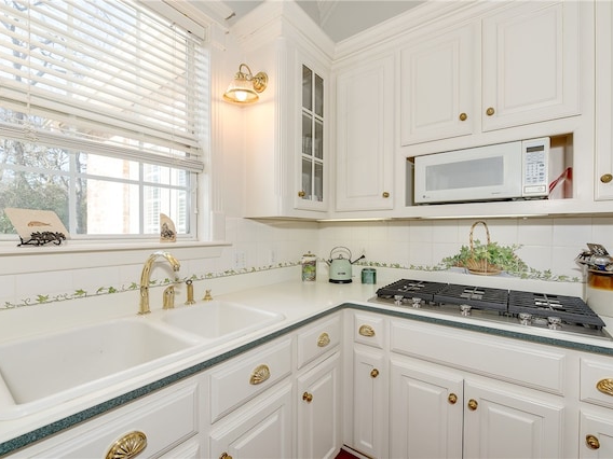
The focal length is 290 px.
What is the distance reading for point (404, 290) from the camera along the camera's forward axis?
1.58 meters

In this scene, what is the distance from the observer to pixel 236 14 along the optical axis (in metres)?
1.76

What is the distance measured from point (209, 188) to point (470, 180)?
4.53 ft

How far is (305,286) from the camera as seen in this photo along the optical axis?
1959 millimetres

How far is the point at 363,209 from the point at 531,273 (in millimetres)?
986

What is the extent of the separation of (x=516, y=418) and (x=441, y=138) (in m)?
1.31

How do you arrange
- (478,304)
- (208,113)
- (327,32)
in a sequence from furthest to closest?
1. (327,32)
2. (208,113)
3. (478,304)

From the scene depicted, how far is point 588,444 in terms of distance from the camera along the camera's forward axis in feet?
3.35

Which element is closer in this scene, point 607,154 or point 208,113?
point 607,154

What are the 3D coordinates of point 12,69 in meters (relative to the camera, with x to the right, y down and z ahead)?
(-1.02, -0.56, 1.05)

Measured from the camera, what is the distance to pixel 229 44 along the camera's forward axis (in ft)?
5.69

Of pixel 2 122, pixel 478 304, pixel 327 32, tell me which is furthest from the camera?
pixel 327 32

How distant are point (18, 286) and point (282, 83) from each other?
1.43m

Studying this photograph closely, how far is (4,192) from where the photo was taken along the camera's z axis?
1.10 m

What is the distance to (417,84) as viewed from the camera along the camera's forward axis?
5.35 ft

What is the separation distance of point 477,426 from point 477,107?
4.86 feet

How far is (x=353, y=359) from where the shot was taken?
1.56m

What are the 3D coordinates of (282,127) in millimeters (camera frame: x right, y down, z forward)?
(-131, -564, 1632)

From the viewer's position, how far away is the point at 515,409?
1154mm

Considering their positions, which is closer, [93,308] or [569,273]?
[93,308]

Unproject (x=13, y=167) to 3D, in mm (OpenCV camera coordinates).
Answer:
(-1063, -226, 1105)

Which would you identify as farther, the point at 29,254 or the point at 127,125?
the point at 127,125

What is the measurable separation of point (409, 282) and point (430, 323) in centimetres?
48
